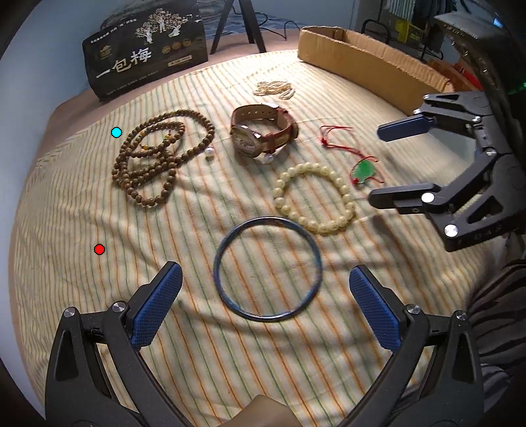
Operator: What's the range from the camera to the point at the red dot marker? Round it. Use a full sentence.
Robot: The point at the red dot marker lies at roughly 0.13 m from the camera.
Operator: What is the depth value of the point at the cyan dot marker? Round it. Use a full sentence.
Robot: Relative to the camera, the point at the cyan dot marker sits at a depth of 0.20 m.
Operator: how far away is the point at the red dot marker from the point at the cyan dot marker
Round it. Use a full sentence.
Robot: Between the point at the cyan dot marker and the point at the red dot marker, the distance is 0.16 m.
